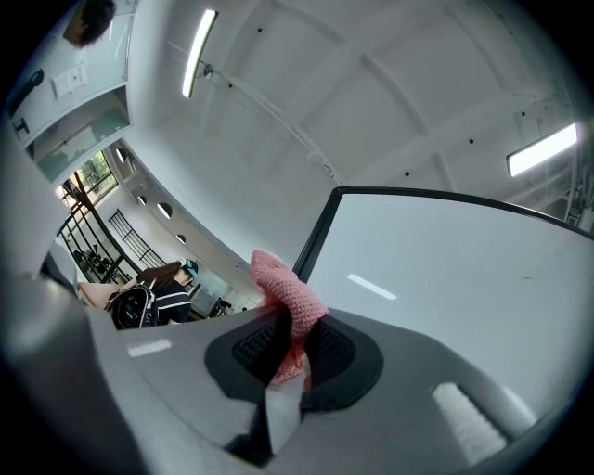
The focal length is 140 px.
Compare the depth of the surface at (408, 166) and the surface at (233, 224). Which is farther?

The surface at (233, 224).

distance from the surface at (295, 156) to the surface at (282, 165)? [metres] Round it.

Roughly 0.3 m.

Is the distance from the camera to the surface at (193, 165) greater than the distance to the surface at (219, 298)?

No.

